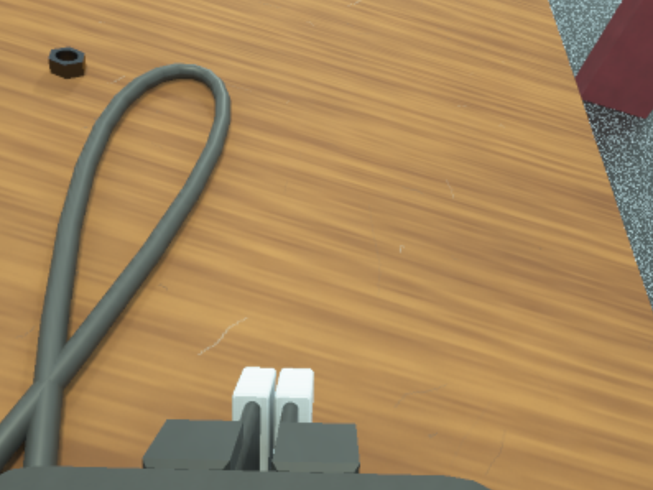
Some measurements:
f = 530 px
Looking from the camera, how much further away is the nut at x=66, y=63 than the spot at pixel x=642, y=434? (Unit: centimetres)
5.1
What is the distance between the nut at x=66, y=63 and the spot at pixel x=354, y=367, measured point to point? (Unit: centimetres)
16.8
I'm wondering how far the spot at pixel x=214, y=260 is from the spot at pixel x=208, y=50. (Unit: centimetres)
13.5
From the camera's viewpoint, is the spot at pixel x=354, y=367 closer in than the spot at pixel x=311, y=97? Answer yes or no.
yes
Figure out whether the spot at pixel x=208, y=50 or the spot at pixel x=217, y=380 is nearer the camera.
spot at pixel x=217, y=380
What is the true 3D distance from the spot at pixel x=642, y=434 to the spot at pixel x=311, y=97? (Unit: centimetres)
18.5
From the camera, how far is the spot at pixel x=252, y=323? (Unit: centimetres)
15.8
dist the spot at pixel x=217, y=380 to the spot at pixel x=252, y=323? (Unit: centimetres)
2.1
